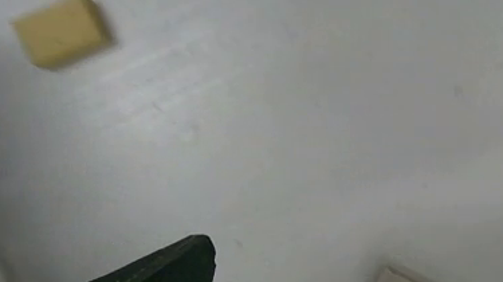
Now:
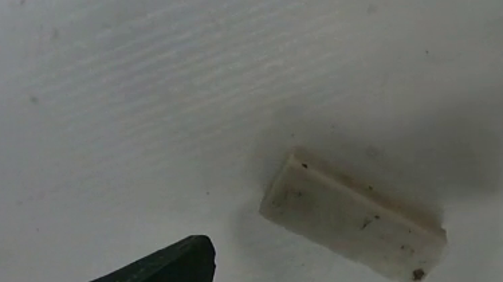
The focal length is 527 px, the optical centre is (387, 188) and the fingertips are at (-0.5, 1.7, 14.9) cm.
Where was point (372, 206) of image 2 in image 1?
out of view
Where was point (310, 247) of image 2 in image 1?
out of view
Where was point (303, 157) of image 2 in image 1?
[391, 269]
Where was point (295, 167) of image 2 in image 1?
[388, 273]
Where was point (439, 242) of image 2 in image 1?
out of view
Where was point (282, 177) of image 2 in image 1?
[380, 280]
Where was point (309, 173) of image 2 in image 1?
[396, 277]
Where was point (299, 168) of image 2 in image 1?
[390, 274]
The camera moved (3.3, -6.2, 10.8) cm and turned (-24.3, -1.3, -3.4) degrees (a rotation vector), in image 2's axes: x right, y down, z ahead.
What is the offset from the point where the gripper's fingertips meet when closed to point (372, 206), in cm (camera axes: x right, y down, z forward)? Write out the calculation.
Match in image 1: out of view, so can't triangulate
Estimated depth ≈ 15.2 cm
Right of the camera = (x − centre x) × depth ÷ focal length = (372 − 387) × 15.2 ÷ 527 = -0.4 cm
Down from the camera = (y − centre y) × depth ÷ focal length = (206 − 188) × 15.2 ÷ 527 = 0.5 cm
Offset = (right, down, depth) − fingertips = (-0.4, 0.5, 15.2) − (-0.5, 1.7, 14.9) = (0.1, -1.2, 0.3) cm
Between the fingers? maybe
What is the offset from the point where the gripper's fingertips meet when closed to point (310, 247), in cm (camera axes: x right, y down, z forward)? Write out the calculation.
Match in image 1: out of view, so can't triangulate
Estimated depth ≈ 16.6 cm
Right of the camera = (x − centre x) × depth ÷ focal length = (310 − 387) × 16.6 ÷ 527 = -2.4 cm
Down from the camera = (y − centre y) × depth ÷ focal length = (247 − 188) × 16.6 ÷ 527 = 1.9 cm
Offset = (right, down, depth) − fingertips = (-2.4, 1.9, 16.6) − (-0.5, 1.7, 14.9) = (-1.9, 0.2, 1.7) cm
Between the fingers? maybe
